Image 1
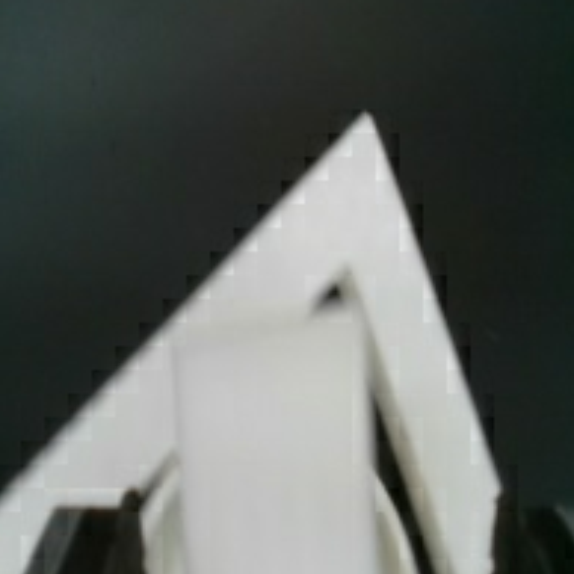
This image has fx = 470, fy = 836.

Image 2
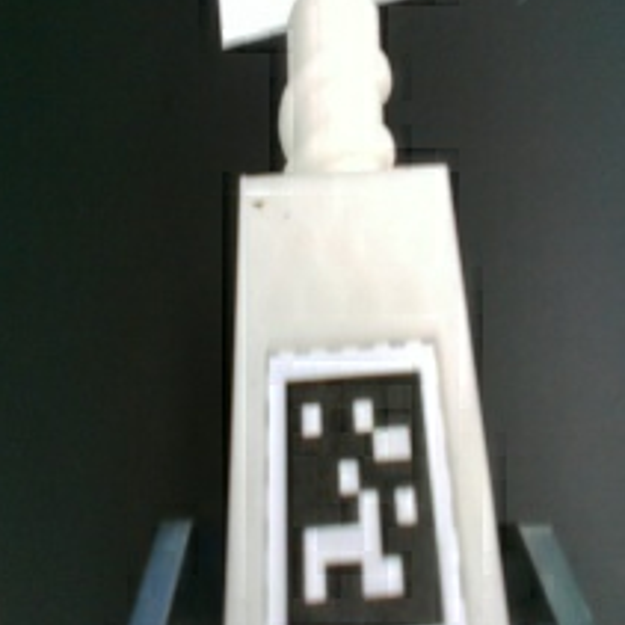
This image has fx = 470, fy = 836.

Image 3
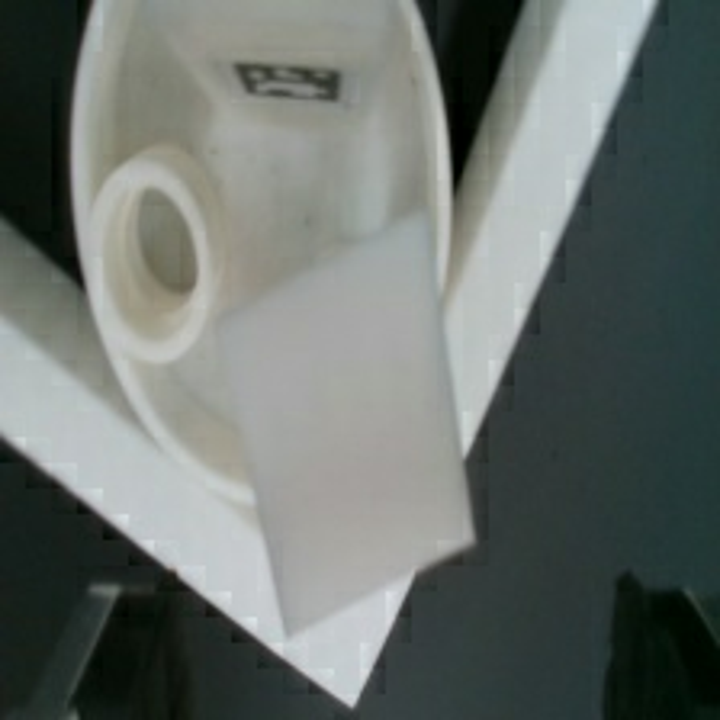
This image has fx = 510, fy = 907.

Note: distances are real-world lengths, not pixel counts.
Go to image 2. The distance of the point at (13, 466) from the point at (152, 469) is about 4.0 centimetres.
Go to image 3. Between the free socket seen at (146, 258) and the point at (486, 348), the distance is 10.8 centimetres.
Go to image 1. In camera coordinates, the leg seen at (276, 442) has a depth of 8.8 centimetres.
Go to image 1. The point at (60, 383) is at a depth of 16.4 centimetres.
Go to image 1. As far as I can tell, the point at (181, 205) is 16.9 centimetres from the camera.
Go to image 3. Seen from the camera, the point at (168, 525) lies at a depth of 15.8 centimetres.
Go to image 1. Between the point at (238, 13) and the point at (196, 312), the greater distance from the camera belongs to the point at (238, 13).
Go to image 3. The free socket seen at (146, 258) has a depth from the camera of 16.3 centimetres.
